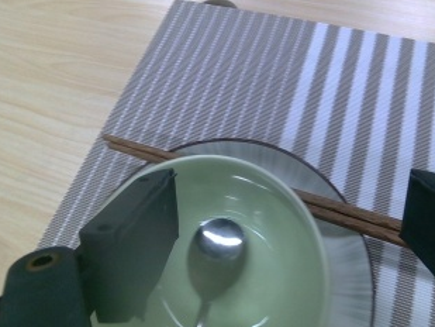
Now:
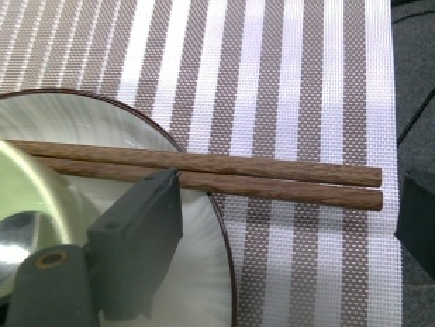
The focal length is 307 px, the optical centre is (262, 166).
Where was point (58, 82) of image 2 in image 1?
[235, 129]
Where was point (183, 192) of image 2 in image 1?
[334, 227]
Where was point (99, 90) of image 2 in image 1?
[264, 142]
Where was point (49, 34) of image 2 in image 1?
[232, 94]
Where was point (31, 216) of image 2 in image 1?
[233, 222]
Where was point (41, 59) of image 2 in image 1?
[224, 111]
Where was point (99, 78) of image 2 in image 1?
[265, 133]
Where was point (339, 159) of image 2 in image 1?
out of view
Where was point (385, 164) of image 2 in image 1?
out of view
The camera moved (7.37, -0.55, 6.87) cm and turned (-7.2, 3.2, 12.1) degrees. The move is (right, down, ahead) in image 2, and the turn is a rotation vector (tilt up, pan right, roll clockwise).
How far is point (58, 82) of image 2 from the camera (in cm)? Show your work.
Same point in image 1: (235, 129)
Lens distortion: small
Corrected for the turn = (235, 129) rotated by (7.2, -3.2, -12.1) degrees = (205, 98)
Parallax in x = 205 - 58 = 147 px
Pixels from centre = 205 - 262 = -57 px
Depth = (focal length * move right - pixels from centre * move ahead) / parallax = (307 * 7.37 - (-57) * 6.87) / 147 = (2262.59 - (-391.59)) / 147 = 2654.18 / 147 = 18.1 cm
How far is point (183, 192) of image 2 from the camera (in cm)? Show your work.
Same point in image 1: (334, 227)
Lens distortion: small
Corrected for the turn = (334, 227) rotated by (7.2, -3.2, -12.1) degrees = (322, 173)
Parallax in x = 322 - 183 = 139 px
Pixels from centre = 322 - 262 = 60 px
Depth = (focal length * move right - pixels from centre * move ahead) / parallax = (307 * 7.37 - 60 * 6.87) / 139 = (2262.59 - 412.2) / 139 = 1850.39 / 139 = 13.3 cm
